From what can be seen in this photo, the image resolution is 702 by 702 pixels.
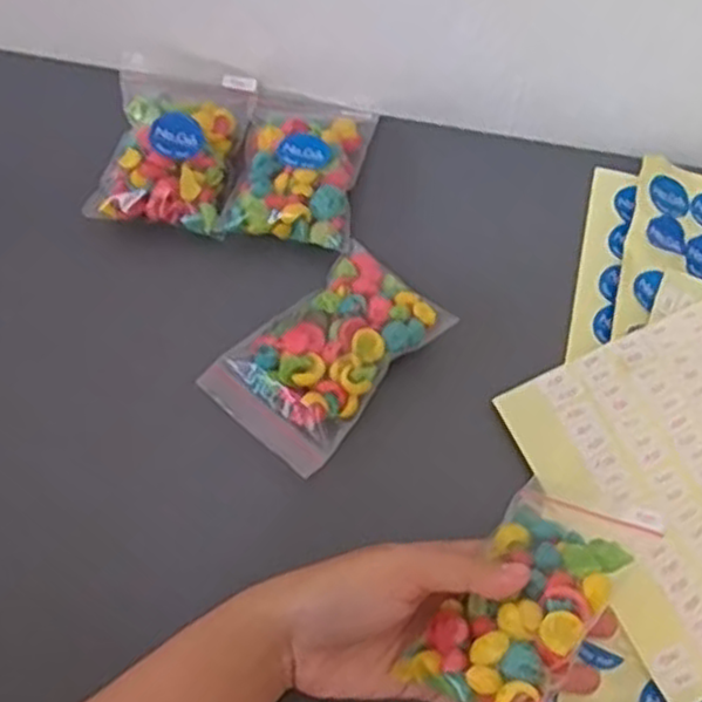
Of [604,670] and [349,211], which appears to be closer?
[604,670]

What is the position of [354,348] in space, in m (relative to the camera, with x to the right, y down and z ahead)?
(0.002, -0.002, 0.414)

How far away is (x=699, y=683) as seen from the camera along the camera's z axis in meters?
0.361

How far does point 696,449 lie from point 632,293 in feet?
0.302

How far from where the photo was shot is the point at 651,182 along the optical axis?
0.462 metres

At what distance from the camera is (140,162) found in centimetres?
45.7

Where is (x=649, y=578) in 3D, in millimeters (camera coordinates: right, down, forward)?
(141, 107, 380)

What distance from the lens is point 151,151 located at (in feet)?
1.499

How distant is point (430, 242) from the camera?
459 millimetres

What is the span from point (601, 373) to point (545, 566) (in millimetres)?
126

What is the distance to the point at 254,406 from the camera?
0.419 meters

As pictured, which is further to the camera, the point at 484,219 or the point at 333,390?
the point at 484,219

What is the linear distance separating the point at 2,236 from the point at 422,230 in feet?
0.756

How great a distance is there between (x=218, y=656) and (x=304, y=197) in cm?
23.8

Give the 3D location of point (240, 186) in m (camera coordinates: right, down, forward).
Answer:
(-0.061, -0.092, 0.459)

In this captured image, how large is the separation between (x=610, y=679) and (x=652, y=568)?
0.174 ft

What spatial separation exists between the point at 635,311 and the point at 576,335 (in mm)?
36

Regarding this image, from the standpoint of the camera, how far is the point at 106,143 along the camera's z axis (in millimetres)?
475

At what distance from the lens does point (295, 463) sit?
41.0cm

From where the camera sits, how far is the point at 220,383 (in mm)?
424

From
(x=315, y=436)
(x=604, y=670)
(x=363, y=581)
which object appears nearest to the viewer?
(x=363, y=581)

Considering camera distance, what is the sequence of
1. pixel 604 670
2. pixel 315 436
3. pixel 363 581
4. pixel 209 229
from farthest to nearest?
pixel 209 229
pixel 315 436
pixel 604 670
pixel 363 581

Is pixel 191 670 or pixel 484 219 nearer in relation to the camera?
pixel 191 670
